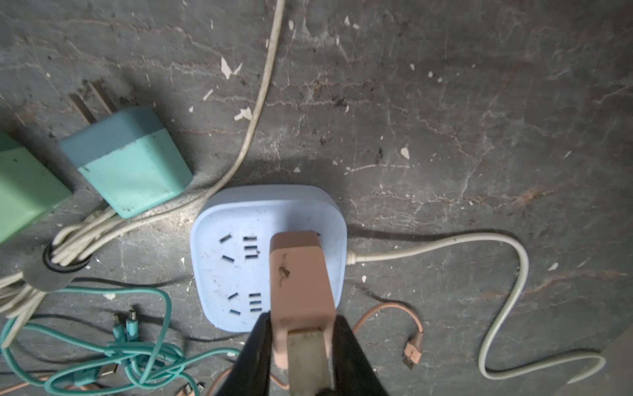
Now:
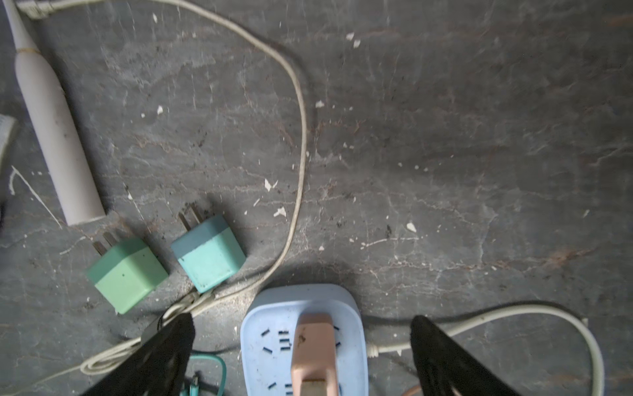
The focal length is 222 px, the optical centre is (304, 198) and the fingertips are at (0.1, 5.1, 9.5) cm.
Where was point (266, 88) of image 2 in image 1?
out of view
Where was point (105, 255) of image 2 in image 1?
out of view
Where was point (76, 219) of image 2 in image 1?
out of view
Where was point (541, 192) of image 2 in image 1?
[541, 127]
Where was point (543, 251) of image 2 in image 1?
[518, 189]
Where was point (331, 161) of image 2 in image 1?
[323, 45]
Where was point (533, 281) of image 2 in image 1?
[498, 217]
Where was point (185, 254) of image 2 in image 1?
[89, 161]
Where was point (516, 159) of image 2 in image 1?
[535, 83]
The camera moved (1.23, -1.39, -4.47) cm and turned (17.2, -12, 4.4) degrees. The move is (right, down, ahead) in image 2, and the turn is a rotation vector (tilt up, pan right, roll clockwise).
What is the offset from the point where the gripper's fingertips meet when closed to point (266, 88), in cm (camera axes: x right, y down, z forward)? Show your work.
In image 1: out of view, so can't triangulate
Depth ≈ 18.3 cm
Right of the camera ≈ -3.1 cm
Down from the camera ≈ -8.5 cm
Offset = (right, down, depth) - fingertips = (-3.1, -8.5, 18.3) - (0.1, 5.1, 9.5) = (-3.2, -13.6, 8.8) cm
Is that point where the fingertips would close? no
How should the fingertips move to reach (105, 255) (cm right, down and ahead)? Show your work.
In image 1: out of view, so can't triangulate
Depth ≈ 17.9 cm
Right of the camera ≈ -16.1 cm
Down from the camera ≈ 4.3 cm
Offset = (right, down, depth) - fingertips = (-16.1, 4.3, 17.9) - (0.1, 5.1, 9.5) = (-16.2, -0.8, 8.4) cm
Is that point where the fingertips would close? no
